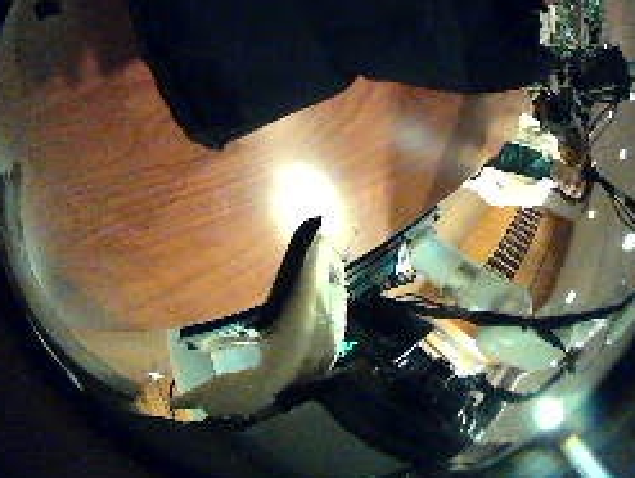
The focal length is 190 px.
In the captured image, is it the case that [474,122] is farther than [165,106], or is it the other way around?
[474,122]

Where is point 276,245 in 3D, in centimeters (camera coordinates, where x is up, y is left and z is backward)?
(-0.6, 3.2, -16.1)

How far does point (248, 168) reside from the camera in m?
0.107

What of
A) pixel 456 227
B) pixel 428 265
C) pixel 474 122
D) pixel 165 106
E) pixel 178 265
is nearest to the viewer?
pixel 165 106

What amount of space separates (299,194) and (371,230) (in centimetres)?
10.8

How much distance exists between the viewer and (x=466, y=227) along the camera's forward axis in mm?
3550

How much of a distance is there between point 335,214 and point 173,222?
12.1 cm

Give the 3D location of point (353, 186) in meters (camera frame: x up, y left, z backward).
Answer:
(0.042, -0.030, -0.156)

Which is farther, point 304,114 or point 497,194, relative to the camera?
point 497,194

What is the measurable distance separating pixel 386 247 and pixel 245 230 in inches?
12.32

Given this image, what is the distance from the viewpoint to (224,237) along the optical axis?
5.28 inches

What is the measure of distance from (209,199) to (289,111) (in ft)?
0.231

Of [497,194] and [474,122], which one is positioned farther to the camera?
[497,194]

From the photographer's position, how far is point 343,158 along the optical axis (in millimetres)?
132

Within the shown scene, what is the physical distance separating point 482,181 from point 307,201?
104.0 cm

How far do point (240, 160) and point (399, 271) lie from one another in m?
0.478

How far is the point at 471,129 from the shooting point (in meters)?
0.207

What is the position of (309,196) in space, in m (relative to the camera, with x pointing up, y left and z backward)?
(0.030, 0.006, -0.143)

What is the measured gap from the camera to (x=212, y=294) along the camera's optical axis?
169 mm

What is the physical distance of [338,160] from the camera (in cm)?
13.2

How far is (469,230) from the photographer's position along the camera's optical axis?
12.573ft

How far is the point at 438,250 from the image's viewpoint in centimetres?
40.1

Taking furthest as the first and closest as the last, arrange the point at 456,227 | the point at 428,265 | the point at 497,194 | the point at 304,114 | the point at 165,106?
the point at 456,227, the point at 497,194, the point at 428,265, the point at 304,114, the point at 165,106
